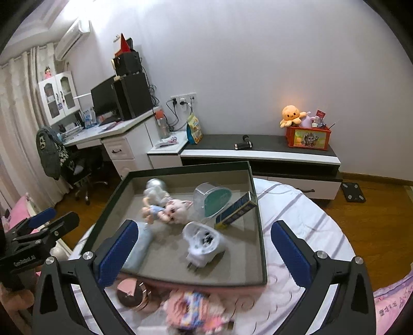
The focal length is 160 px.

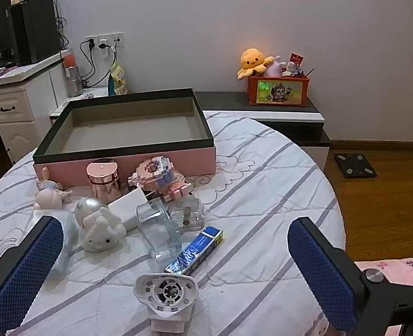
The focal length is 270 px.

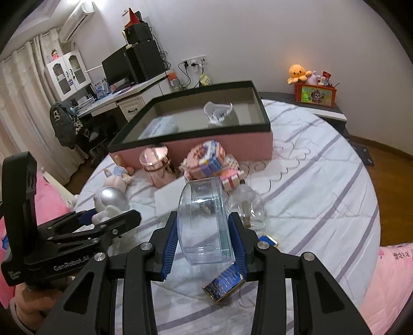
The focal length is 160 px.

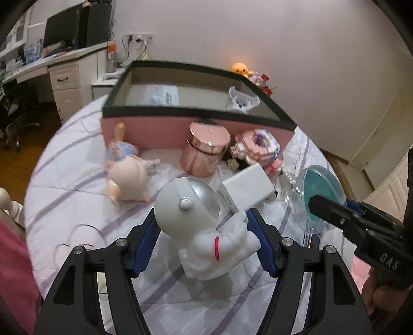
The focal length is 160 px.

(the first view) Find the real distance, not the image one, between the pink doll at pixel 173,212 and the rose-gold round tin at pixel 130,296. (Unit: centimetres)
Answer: around 15.0 cm
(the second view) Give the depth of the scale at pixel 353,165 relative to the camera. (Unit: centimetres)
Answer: around 159.1 cm
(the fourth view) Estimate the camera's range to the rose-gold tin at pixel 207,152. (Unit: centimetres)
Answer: around 15.8 cm
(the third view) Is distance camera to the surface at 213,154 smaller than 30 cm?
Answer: yes
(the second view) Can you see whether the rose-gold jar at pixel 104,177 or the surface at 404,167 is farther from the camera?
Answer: the surface at 404,167
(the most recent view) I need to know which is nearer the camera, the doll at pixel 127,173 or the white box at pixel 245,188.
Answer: the doll
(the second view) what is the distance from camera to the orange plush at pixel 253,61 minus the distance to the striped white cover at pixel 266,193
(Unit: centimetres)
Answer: around 94.3 cm
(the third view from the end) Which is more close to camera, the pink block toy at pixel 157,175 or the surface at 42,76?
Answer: the pink block toy at pixel 157,175
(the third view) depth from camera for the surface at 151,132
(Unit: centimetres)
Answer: around 29.1 cm
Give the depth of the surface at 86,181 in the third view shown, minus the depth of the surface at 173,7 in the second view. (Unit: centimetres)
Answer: 36.2 cm
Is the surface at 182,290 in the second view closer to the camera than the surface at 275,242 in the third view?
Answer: no
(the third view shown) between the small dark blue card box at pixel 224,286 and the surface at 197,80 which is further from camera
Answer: the surface at 197,80
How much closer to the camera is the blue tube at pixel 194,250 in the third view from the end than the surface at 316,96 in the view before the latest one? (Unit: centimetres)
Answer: 54.6 cm
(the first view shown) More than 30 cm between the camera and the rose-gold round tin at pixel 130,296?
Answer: no
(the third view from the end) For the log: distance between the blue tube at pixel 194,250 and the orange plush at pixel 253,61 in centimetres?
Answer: around 124.2 cm
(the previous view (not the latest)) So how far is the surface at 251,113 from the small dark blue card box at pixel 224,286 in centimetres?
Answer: around 32.4 cm
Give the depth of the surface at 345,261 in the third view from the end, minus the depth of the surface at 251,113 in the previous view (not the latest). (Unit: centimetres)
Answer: -23.8 cm
